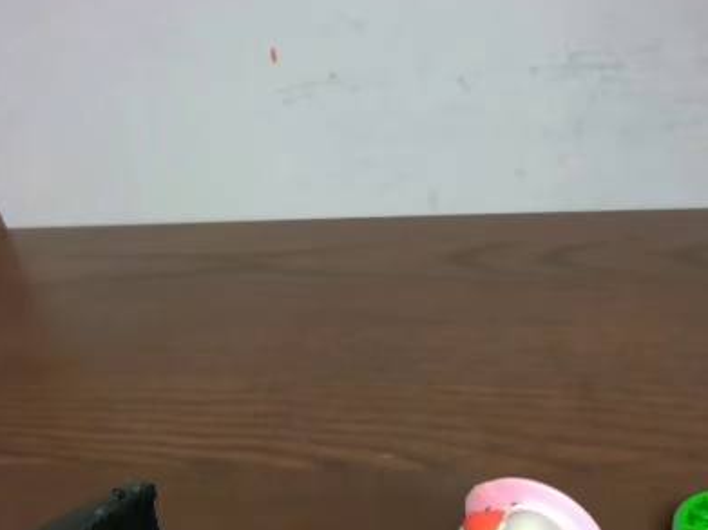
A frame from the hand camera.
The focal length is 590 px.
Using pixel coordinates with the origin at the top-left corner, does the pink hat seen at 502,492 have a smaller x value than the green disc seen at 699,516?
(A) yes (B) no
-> (A) yes
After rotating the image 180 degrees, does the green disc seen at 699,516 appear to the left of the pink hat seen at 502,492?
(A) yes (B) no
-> (A) yes
